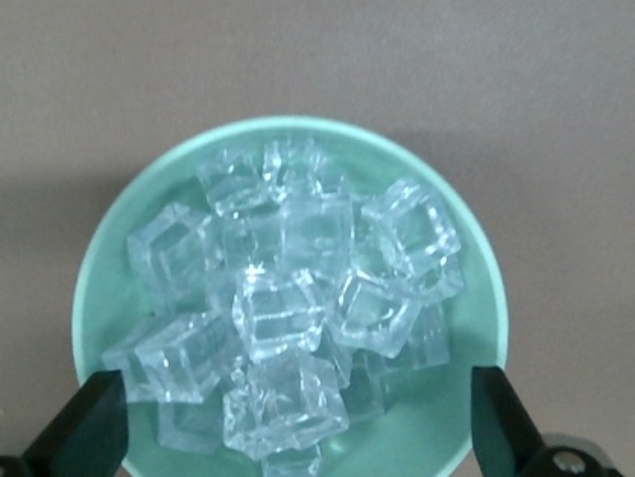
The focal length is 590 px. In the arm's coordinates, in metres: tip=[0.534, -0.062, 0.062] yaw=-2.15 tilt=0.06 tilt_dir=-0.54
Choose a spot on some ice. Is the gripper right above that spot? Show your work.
Ice: at (289, 324)
Where the gripper would land: (304, 343)
Offset right in the picture ≈ -0.004 m
Offset up in the picture ≈ 0.007 m
Picture right, in the arm's axes = (cos(yaw), sin(yaw)) = (cos(-2.15), sin(-2.15)) = (-0.547, -0.837)
Picture up, in the arm's axes = (-sin(yaw), cos(yaw)) = (0.837, -0.547)
Move = offset right × picture right + offset up × picture up = -0.004 × (-0.547, -0.837) + 0.007 × (0.837, -0.547) = (0.008, 0.000) m
Goal = tip + move = (0.534, -0.062) + (0.008, 0.000) = (0.542, -0.062) m
Length of the move = √(0.008² + 0.000²) = 0.008 m
Lined up (within 0.02 m)? 0.008 < 0.02, so yes
